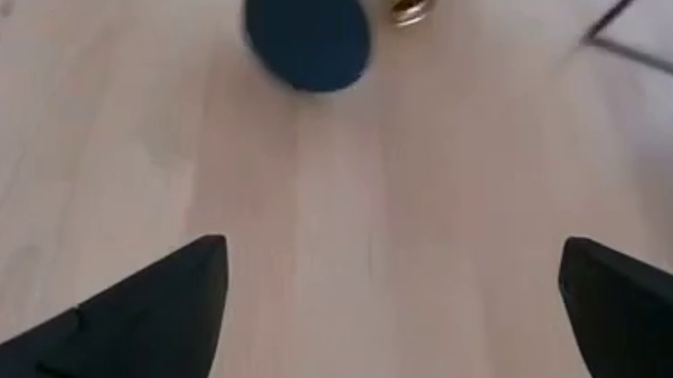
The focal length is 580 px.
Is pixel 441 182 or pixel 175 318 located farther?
pixel 441 182

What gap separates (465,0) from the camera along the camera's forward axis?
415 millimetres

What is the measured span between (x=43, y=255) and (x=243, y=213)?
0.263 ft

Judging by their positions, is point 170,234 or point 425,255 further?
point 425,255

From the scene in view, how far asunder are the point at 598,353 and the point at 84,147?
21.6 cm

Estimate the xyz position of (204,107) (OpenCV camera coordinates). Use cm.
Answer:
(-6.3, -3.9, 27.9)

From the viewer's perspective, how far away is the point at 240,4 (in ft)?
1.06

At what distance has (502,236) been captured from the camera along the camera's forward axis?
30.9 cm

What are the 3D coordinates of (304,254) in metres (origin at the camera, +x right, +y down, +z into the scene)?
(-0.014, 0.029, 0.259)

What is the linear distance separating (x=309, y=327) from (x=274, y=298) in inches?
0.74

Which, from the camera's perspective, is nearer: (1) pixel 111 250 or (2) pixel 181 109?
(1) pixel 111 250

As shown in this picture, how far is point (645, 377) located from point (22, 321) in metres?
0.20

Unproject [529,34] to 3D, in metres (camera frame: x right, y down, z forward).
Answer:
(0.144, -0.116, 0.426)

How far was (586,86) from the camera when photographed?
1.371 feet

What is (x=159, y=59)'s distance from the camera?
0.929ft

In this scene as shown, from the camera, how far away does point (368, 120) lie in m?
0.32

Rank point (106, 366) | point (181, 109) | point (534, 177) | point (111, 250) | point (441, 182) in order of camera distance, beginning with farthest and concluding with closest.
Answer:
1. point (534, 177)
2. point (441, 182)
3. point (181, 109)
4. point (111, 250)
5. point (106, 366)

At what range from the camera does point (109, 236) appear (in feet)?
0.76

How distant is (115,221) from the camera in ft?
0.77

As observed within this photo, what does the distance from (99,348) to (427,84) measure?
0.31 meters

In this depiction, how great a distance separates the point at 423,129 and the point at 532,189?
0.243 feet

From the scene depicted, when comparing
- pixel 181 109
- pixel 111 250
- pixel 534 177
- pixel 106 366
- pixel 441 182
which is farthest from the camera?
pixel 534 177

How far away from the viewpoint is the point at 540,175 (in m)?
0.35
